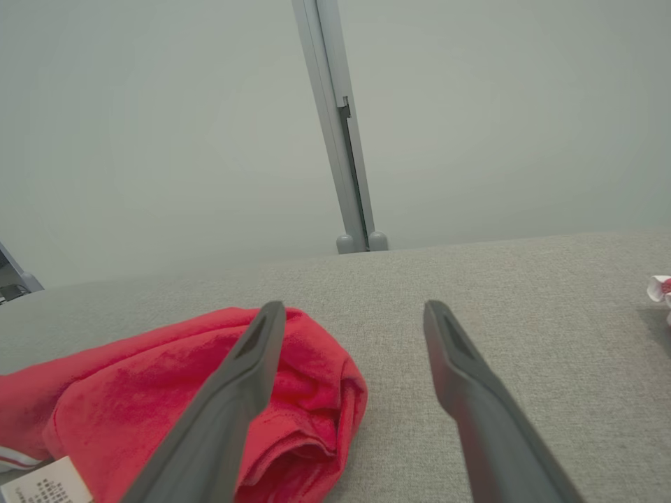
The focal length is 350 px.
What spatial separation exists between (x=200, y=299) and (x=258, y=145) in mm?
402

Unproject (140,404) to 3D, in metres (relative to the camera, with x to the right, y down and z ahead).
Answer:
(-0.104, 0.081, 0.179)

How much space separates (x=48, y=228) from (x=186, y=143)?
0.51 m

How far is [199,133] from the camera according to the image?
70.6cm

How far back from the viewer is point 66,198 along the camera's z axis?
0.85 metres

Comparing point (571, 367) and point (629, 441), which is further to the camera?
point (571, 367)

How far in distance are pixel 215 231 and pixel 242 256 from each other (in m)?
0.08

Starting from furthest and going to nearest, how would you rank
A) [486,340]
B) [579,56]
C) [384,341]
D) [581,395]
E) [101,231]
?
[101,231] > [579,56] > [384,341] > [486,340] > [581,395]

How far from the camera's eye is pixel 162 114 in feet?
2.30

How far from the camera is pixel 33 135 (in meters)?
0.78

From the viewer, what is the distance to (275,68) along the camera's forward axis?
62.2cm

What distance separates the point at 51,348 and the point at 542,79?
751 mm

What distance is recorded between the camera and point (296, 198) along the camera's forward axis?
0.74 m

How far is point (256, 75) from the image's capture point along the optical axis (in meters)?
0.63

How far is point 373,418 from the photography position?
0.670 feet

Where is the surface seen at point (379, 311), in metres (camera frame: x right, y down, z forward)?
(0.038, 0.053, 0.297)

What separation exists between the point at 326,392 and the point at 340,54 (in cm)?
57.7

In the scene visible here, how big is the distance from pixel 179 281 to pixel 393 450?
361mm

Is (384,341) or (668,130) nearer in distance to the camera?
(384,341)

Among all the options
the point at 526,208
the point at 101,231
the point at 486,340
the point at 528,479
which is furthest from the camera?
the point at 101,231

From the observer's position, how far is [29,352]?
366mm

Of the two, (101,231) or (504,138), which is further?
(101,231)

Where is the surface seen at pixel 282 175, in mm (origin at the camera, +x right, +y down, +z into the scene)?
(-108, -152, 719)
